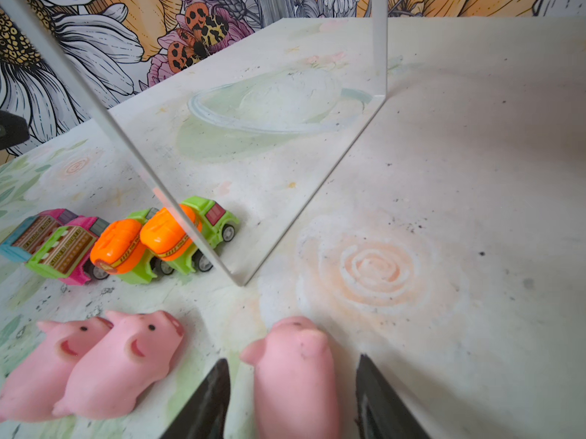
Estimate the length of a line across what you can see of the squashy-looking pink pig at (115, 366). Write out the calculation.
Actual size ≈ 3.0 cm
Endpoints: (89, 352), (149, 385)
Apparent size = √((149 - 89)² + (385 - 352)²) = 68 px
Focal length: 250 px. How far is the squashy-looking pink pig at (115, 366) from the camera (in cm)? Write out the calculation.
Depth = focal length · actual size / apparent size = 250 · 3.0 / 68 = 11.0 cm
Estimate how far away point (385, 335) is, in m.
0.107
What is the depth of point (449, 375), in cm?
9.4
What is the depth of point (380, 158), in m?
0.179
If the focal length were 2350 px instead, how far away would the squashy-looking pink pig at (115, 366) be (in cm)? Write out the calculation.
Depth = focal length · actual size / apparent size = 2350 · 3.0 / 68 = 103.7 cm
